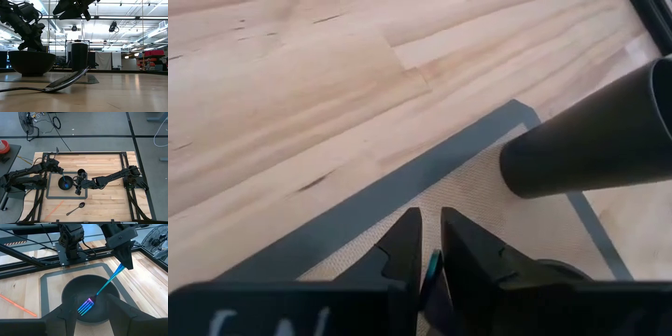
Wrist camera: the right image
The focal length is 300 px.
Is the cup at 598,135 sitting left or right of the fingertips? right
How far does the arm still need to advance before the fingertips are even with the cup at 598,135? A rough figure will do. 9 cm
